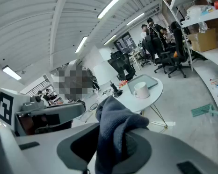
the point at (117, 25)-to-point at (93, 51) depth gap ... 0.99 m
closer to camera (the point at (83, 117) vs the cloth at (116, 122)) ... the cloth at (116, 122)
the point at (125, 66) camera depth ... 1.81 m
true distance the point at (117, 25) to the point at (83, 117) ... 5.28 m
